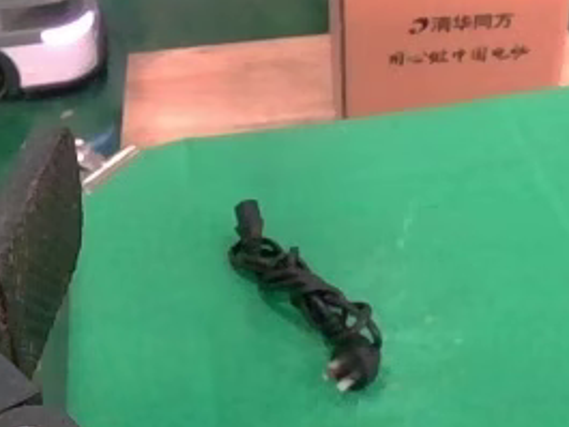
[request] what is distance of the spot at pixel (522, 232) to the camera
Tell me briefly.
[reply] Around 823 mm.
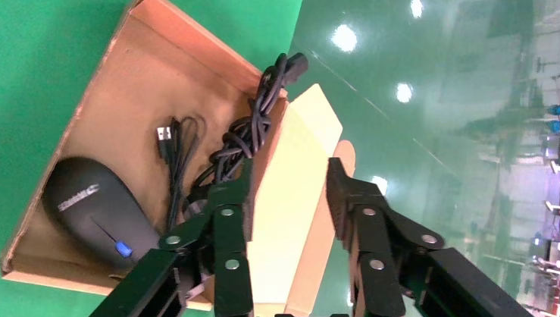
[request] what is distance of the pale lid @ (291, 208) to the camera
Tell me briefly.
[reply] Around 418 mm.
